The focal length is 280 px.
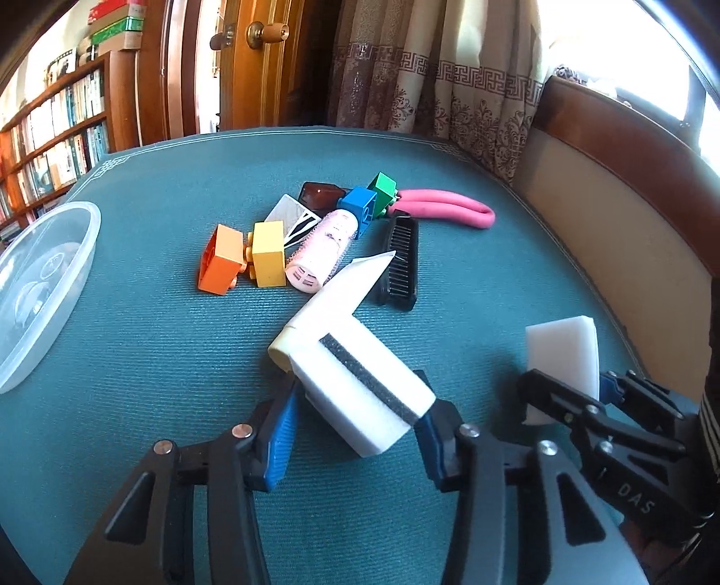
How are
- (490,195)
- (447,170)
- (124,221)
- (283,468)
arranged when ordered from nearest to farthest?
(283,468)
(124,221)
(490,195)
(447,170)

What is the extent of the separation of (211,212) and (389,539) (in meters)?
0.277

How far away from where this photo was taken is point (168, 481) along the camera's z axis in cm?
5.0

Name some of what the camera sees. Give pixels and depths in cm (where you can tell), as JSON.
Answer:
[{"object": "black comb", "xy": [398, 263], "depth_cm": 18.9}, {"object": "hair roller", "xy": [322, 254], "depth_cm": 17.1}, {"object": "long-handled cleaning wand", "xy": [335, 296], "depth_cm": 15.3}, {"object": "clear plastic container", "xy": [41, 288]}]

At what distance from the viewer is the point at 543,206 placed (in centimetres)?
35.7

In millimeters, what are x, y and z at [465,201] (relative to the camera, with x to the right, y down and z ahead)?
(113, -108, 252)

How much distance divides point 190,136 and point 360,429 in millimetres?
563

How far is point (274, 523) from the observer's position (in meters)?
0.091

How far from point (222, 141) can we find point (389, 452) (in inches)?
18.76

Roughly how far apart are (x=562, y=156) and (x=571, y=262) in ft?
0.594

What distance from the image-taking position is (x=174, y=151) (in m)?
0.330

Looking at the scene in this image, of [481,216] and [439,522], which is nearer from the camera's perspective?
[439,522]

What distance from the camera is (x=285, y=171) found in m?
0.293

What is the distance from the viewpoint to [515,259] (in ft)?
0.794

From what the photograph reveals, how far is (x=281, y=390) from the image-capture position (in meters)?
0.097

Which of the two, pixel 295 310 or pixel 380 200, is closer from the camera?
pixel 295 310

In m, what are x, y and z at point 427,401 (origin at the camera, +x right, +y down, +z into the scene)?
(0.024, 0.031, 0.087)

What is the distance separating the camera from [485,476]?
0.181ft
